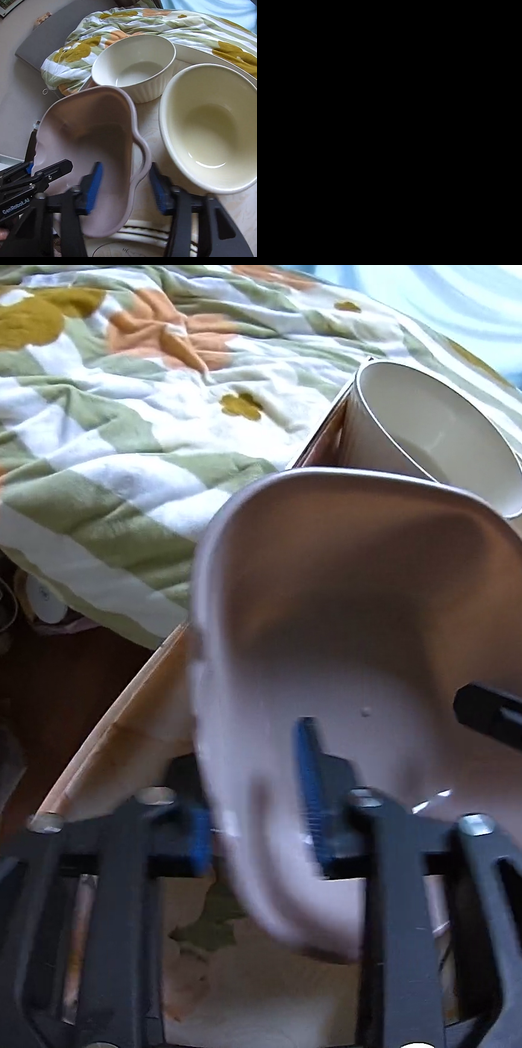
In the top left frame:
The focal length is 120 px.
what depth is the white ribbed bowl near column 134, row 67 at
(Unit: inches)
Depth: 7.5 in.
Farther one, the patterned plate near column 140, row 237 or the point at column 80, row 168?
That would be the point at column 80, row 168.
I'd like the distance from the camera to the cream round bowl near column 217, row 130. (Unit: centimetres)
Roughly 11.3 cm.
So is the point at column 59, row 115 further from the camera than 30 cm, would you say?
no
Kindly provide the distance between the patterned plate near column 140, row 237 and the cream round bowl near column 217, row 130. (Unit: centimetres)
15.7 cm or so.
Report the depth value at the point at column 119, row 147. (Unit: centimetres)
I'd estimate 15.3 cm.
